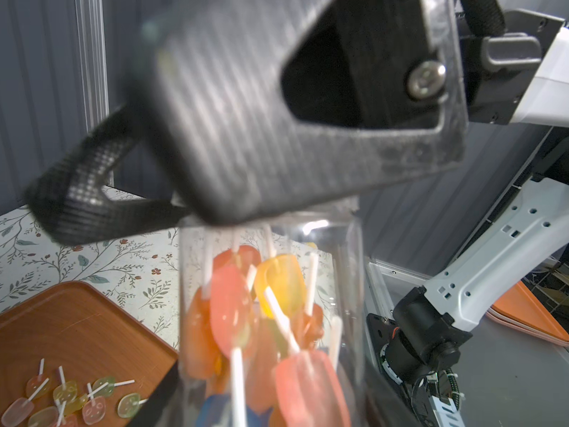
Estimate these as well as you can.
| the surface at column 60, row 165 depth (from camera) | 5.7 cm |
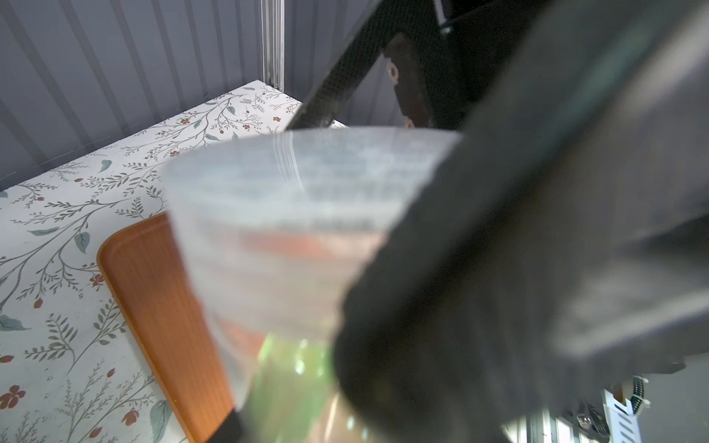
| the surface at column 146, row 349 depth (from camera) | 25.8 cm |
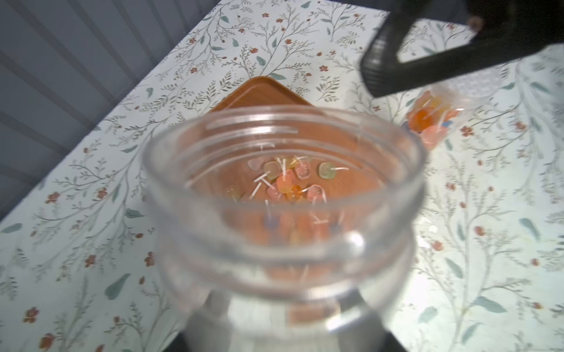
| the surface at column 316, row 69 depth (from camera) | 37.5 cm |
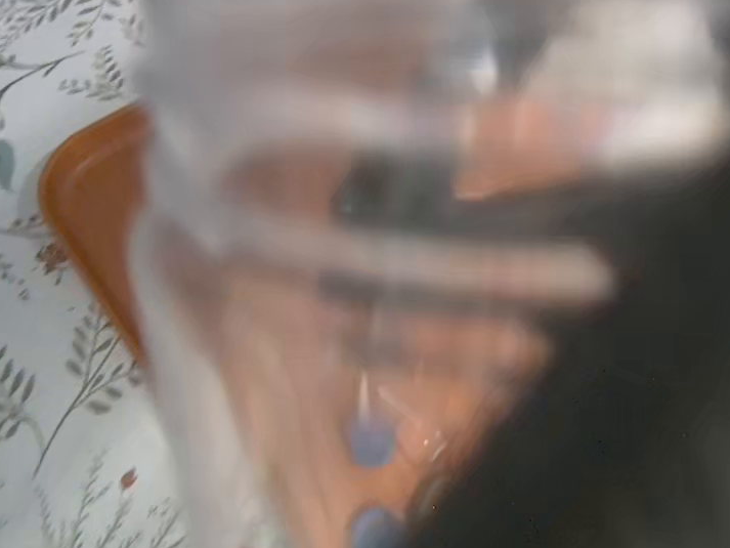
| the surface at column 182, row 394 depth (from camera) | 30.5 cm |
